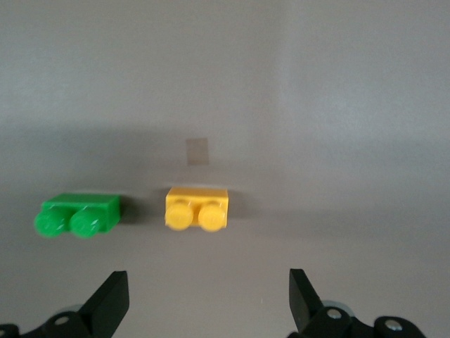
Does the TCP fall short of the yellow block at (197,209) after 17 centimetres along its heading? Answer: Nope.
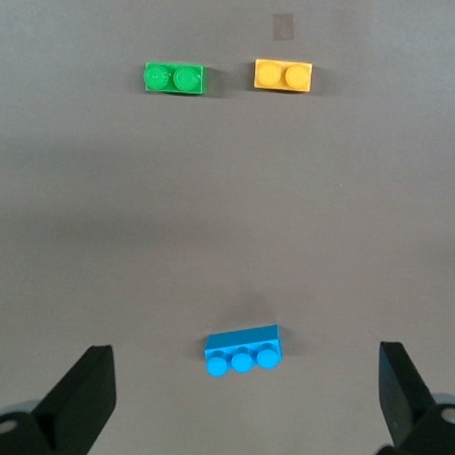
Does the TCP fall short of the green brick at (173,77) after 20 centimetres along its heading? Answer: Yep.
